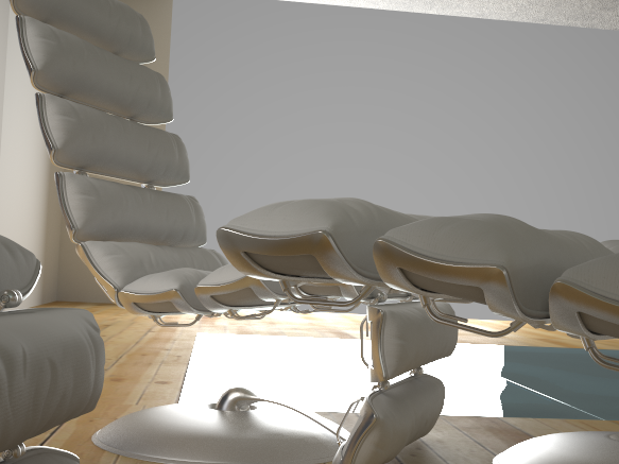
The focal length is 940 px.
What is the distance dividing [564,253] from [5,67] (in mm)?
4745

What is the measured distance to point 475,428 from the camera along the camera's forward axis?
7.27 ft

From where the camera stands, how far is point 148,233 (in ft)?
6.60

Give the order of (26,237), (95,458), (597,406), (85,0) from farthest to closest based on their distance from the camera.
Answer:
(26,237)
(597,406)
(85,0)
(95,458)

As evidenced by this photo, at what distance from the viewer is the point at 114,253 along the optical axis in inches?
69.9

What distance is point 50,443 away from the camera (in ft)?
5.99

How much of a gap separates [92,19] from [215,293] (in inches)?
30.1

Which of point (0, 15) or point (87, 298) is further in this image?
point (87, 298)

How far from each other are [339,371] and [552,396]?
2.55 ft

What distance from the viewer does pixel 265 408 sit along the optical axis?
1.96m

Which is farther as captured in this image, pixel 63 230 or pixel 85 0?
pixel 63 230

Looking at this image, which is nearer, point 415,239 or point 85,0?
point 415,239

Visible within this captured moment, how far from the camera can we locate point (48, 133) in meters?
1.80

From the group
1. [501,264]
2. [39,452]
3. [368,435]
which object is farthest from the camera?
[368,435]

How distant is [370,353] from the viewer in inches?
160

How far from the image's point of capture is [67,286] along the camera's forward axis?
285 inches

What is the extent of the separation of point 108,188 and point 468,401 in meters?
1.30

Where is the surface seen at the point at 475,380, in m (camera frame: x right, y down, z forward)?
(0.57, 0.51, 3.20)

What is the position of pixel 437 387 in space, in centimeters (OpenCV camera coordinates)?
(28, 33, 201)

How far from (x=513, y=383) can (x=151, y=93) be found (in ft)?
5.44

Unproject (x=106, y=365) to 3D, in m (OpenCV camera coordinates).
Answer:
(-0.67, 0.44, 3.15)

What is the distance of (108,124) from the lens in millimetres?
1932

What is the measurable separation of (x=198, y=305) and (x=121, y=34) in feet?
2.52
